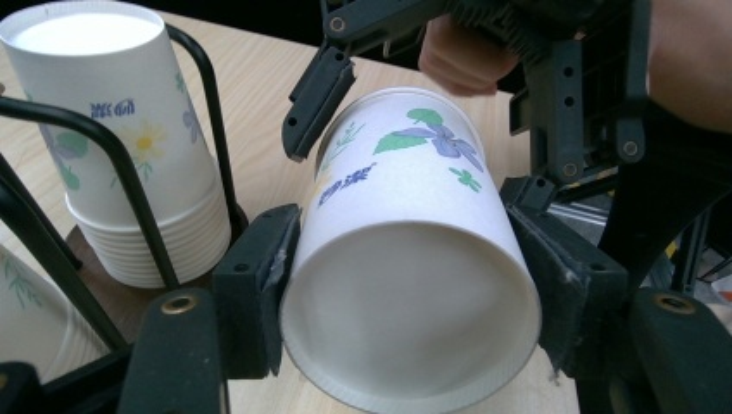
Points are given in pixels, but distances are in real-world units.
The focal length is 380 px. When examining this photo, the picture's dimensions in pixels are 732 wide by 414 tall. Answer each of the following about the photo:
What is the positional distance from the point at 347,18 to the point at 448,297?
105mm

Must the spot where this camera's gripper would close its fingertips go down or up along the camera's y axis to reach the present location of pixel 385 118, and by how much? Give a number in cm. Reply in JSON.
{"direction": "up", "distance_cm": 3.0}

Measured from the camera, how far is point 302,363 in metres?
0.076

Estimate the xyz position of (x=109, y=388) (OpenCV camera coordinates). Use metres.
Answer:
(-0.044, 0.031, 0.064)

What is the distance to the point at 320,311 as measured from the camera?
0.235 feet

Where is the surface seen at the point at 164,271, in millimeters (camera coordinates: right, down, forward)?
(-100, 32, 184)

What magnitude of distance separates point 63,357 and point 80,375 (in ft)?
0.352

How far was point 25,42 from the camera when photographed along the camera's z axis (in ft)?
0.421

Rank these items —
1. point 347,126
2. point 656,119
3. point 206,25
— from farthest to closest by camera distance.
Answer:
1. point 206,25
2. point 656,119
3. point 347,126

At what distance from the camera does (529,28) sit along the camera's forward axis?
133mm

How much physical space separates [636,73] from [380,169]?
0.109 m

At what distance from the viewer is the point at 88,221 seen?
0.172 m

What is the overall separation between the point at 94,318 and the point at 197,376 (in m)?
0.131

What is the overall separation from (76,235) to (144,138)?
0.125 meters

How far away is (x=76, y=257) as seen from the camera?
0.219m

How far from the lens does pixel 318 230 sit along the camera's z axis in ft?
0.229

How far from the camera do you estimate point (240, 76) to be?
1.347 ft

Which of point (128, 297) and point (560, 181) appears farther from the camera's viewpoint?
point (128, 297)

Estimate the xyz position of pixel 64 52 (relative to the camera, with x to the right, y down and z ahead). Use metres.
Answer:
(-0.102, -0.053, 0.126)

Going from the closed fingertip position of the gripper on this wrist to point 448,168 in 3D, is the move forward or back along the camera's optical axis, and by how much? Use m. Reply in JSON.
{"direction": "back", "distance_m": 0.037}

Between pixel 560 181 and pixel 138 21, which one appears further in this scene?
pixel 138 21

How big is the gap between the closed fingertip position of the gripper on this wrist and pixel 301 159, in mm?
50

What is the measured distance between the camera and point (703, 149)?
0.326 m

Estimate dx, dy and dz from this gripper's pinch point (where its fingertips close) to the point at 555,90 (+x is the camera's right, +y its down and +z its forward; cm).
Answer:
(5.6, -4.8, 1.6)

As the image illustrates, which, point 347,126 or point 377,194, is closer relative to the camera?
point 377,194

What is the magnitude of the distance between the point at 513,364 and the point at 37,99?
0.176m

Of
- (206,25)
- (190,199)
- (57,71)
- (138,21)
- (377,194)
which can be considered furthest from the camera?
(206,25)
